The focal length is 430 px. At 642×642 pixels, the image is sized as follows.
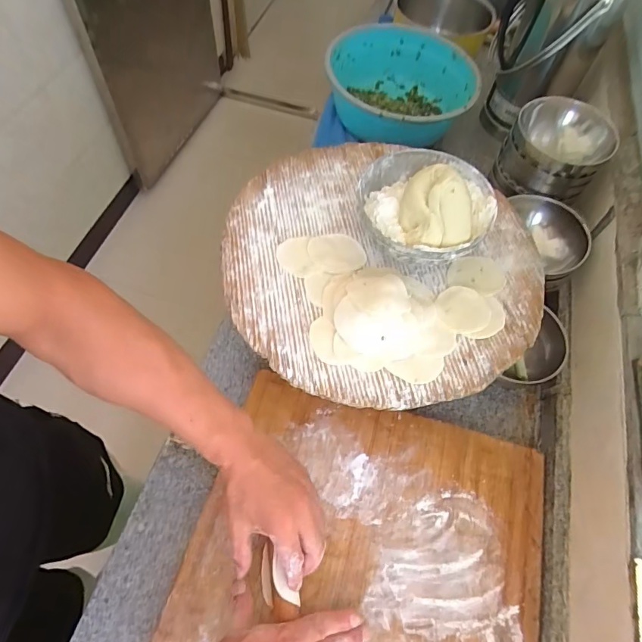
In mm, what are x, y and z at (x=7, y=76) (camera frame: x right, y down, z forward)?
(-855, -669, 1170)

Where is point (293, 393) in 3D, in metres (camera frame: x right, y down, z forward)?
(-0.037, 0.097, 0.574)

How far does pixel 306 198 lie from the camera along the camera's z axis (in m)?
0.61

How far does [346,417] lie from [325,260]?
0.21 m

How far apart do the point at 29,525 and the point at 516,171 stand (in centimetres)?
78.8

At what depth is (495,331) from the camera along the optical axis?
1.711ft

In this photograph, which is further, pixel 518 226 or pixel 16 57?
pixel 16 57

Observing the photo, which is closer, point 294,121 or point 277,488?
point 277,488

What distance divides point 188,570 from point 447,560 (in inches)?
11.44

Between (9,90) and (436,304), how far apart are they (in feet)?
4.47

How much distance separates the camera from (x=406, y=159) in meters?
0.57

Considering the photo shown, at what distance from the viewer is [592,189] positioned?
0.64 meters

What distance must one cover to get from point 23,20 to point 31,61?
0.10 m

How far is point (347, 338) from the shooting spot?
0.50 meters

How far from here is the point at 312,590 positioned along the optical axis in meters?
0.47

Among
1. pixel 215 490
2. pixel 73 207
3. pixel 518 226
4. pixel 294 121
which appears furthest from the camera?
pixel 294 121

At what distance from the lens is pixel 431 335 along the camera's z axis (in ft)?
1.67

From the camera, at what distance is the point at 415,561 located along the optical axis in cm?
48.7

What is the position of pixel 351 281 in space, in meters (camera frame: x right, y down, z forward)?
(0.037, -0.048, 0.523)

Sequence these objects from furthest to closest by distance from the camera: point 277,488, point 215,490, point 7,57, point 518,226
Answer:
point 7,57, point 518,226, point 215,490, point 277,488

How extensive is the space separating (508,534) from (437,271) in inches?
12.97

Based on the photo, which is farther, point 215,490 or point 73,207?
point 73,207

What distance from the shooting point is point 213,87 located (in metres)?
2.04
